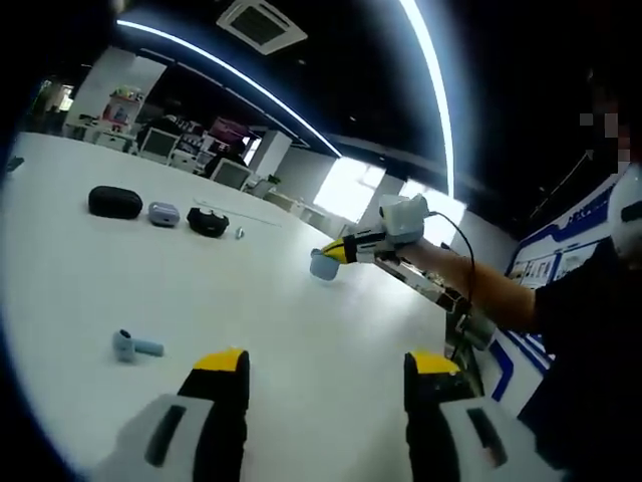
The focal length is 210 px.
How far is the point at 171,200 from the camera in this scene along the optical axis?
1.104ft

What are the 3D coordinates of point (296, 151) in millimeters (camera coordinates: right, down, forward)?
(-1010, -3510, 6540)

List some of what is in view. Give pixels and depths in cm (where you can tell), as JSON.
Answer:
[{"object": "white table", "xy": [290, 331], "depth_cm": 18.7}, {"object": "small earbud", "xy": [240, 233], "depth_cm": 35.8}, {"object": "black oval case", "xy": [115, 202]}, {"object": "round black case", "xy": [207, 221], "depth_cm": 28.0}, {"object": "light blue earbud case", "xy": [323, 265], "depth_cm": 35.8}, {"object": "grey-blue case", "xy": [164, 213], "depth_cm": 22.3}]

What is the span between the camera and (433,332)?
39.4cm

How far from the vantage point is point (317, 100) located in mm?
3277

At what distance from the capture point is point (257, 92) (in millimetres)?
3609

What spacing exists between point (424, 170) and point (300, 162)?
392.2 centimetres

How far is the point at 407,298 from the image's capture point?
0.60 metres

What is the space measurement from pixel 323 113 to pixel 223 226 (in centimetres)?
454.8

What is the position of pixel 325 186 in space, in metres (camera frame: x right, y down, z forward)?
(-0.018, -1.951, 5.844)

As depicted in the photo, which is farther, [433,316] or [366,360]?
[433,316]

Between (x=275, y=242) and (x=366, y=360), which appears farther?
(x=275, y=242)

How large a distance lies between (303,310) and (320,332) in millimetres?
38

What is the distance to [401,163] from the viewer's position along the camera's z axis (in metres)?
4.57

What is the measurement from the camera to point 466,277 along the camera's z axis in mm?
318

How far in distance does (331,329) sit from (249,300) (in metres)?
0.10

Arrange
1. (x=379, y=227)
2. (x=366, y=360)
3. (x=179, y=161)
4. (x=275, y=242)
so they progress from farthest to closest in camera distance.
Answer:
(x=179, y=161) > (x=275, y=242) > (x=379, y=227) > (x=366, y=360)

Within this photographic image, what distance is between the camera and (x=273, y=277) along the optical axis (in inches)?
11.06
